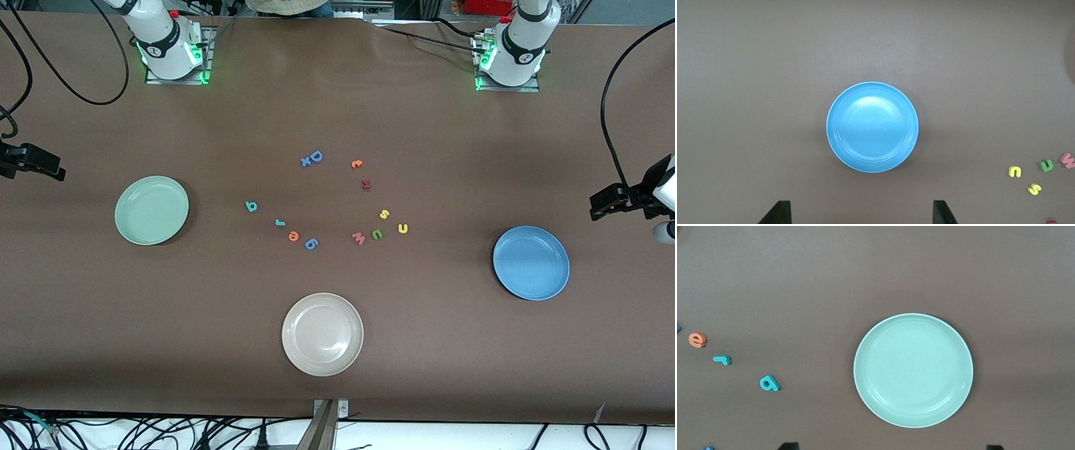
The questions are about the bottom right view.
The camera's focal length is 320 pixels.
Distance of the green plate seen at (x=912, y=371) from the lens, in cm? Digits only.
54.3
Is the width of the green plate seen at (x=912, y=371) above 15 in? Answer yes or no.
No
